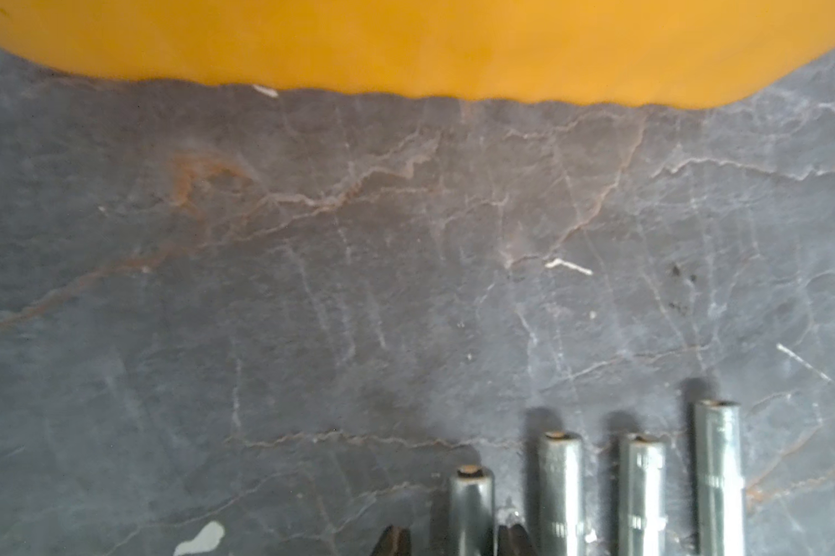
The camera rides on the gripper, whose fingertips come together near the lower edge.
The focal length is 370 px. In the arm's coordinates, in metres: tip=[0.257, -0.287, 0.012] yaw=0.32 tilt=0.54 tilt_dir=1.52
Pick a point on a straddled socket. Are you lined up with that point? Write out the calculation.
Straddled socket: at (470, 513)
Going straight down, the gripper lands at: (452, 540)
Gap right in the picture ~ 0.004 m
Gap up in the picture ~ 0.008 m
Picture right, in the arm's axes = (cos(yaw), sin(yaw)) = (cos(0.32), sin(0.32)) = (0.949, 0.315)
Picture up, in the arm's axes = (-sin(yaw), cos(yaw)) = (-0.315, 0.949)
Move = gap right * picture right + gap up * picture up = 0.004 * (0.949, 0.315) + 0.008 * (-0.315, 0.949) = (0.001, 0.009) m
New position = tip + move = (0.257, -0.287) + (0.001, 0.009) = (0.258, -0.278) m
Length of the move = sqrt(0.001**2 + 0.009**2) = 0.009 m
Lined up (within 0.02 m)? 0.009 < 0.02, so yes
